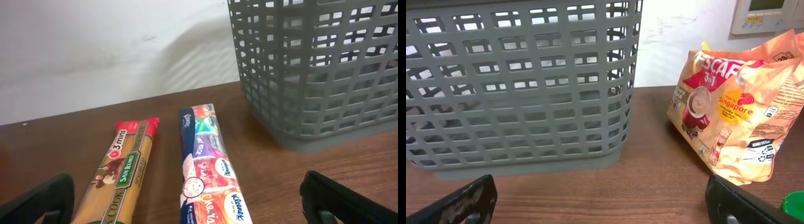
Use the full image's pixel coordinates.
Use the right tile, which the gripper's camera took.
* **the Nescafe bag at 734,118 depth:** 25.6 cm
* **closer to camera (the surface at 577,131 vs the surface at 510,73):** The surface at 510,73
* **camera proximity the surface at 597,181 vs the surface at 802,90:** The surface at 802,90
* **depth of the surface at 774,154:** 27.8 cm
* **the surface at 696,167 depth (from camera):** 32.2 cm
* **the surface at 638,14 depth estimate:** 21.3 cm
